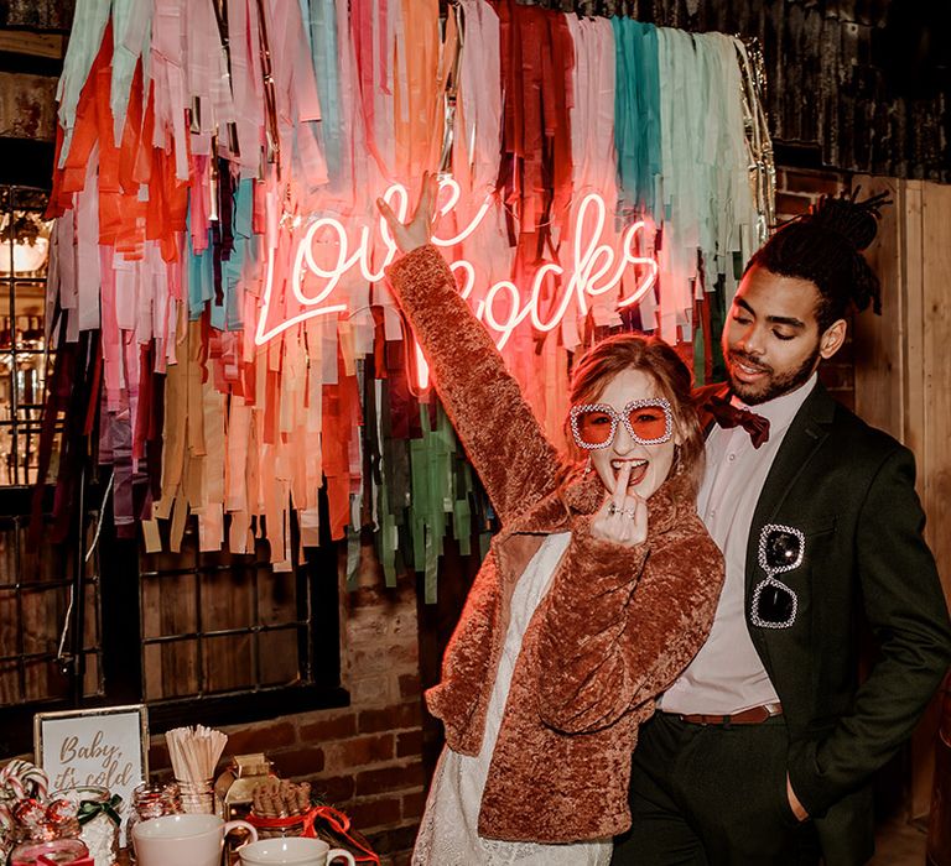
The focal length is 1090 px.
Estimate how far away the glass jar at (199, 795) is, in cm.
214.6
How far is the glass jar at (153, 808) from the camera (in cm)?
202.9
